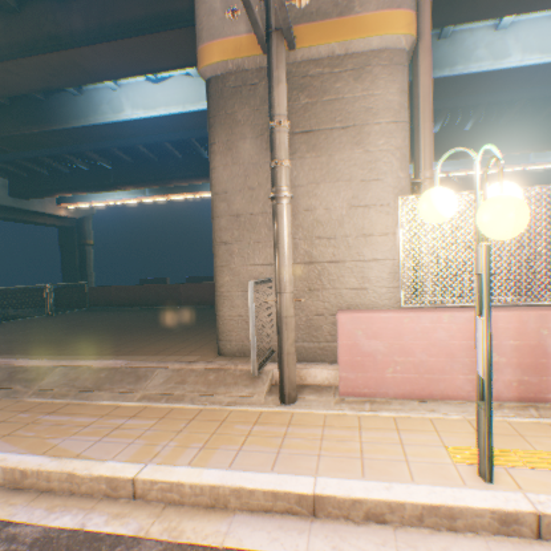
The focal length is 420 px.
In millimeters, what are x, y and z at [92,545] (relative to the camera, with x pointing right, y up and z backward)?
(-1222, -1789, -2664)

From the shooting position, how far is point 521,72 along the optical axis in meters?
15.3

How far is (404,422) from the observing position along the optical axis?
4247 millimetres

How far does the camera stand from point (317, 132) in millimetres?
6469

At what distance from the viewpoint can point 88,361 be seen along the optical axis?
6325mm

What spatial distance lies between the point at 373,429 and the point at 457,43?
15313 millimetres

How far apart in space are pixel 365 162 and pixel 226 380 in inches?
145

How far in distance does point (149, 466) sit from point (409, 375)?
9.80ft

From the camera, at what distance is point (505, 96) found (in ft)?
72.6

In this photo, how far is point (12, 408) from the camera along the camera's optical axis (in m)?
4.87

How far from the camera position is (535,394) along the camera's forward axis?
4676mm

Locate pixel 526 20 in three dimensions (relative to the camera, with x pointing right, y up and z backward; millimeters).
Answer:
(8049, 8246, -14822)

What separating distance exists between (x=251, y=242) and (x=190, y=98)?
1226cm

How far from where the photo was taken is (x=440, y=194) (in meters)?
3.38

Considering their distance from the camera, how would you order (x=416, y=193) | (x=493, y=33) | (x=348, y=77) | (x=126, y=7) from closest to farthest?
(x=348, y=77)
(x=416, y=193)
(x=126, y=7)
(x=493, y=33)

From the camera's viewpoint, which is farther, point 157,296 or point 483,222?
point 157,296

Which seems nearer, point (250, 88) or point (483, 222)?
point (483, 222)

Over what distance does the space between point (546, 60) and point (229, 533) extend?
1728cm

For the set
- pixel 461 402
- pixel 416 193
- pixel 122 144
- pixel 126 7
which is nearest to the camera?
pixel 461 402

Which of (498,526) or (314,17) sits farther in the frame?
(314,17)

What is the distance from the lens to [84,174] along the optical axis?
29.7m

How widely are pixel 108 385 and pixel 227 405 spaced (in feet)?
5.84

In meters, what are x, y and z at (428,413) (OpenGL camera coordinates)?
(1.56, -1.44, -4.50)
